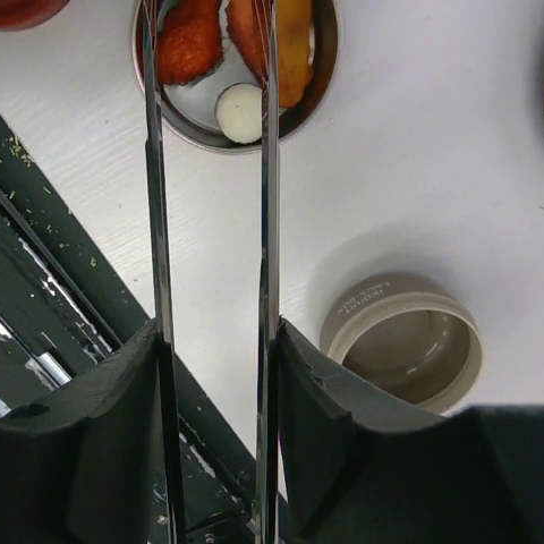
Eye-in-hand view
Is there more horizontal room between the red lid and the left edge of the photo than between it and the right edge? no
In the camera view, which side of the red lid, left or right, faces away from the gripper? left
